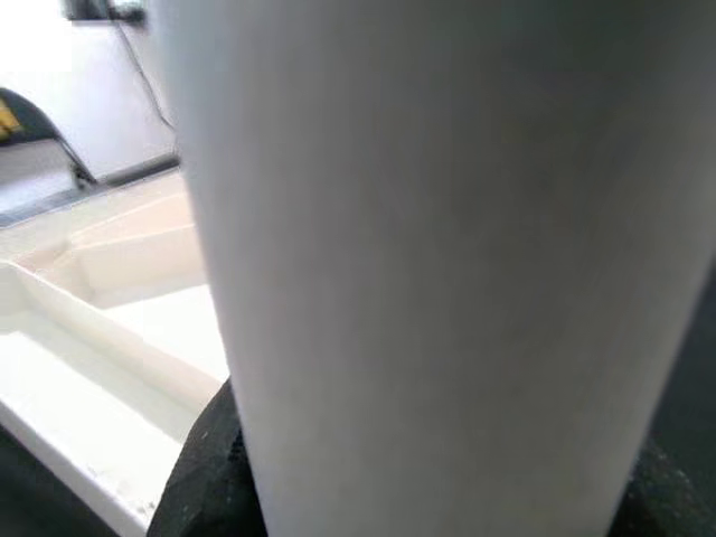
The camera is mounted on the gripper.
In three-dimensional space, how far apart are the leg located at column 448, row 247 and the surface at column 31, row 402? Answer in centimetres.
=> 20.1
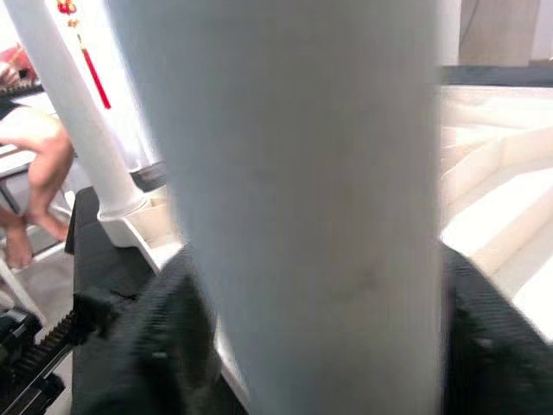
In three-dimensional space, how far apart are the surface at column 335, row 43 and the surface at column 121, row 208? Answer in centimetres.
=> 35.8
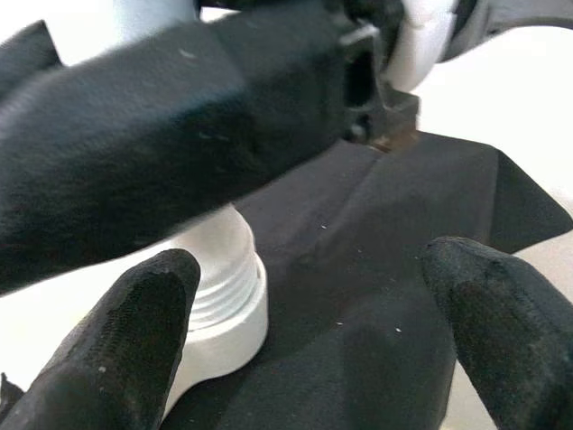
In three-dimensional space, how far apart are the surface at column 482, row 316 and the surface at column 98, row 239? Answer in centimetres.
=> 7.6
